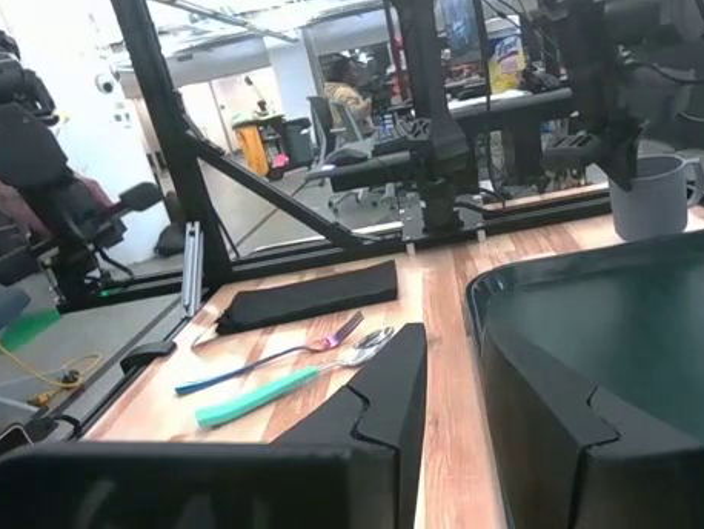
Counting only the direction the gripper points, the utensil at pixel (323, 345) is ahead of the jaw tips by 36.8 centimeters.
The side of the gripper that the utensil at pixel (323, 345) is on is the left.
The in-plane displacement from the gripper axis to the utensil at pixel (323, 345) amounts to 9.8 centimeters to the left and 22.0 centimeters down.
